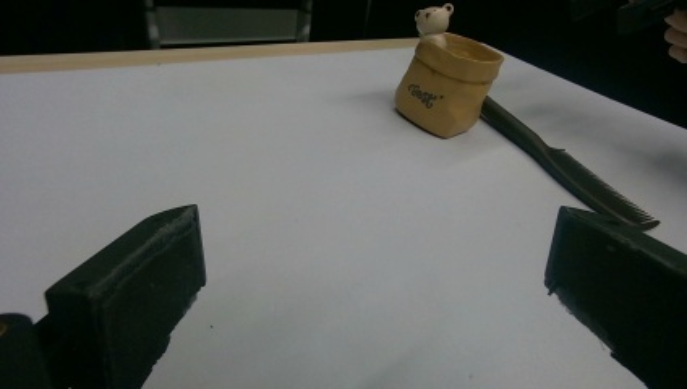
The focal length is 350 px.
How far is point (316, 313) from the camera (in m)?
0.174
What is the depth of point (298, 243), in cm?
20.6
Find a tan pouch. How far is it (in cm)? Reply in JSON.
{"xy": [451, 73], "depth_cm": 30.3}
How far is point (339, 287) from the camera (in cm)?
18.8
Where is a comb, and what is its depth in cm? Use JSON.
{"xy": [569, 172], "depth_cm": 31.8}
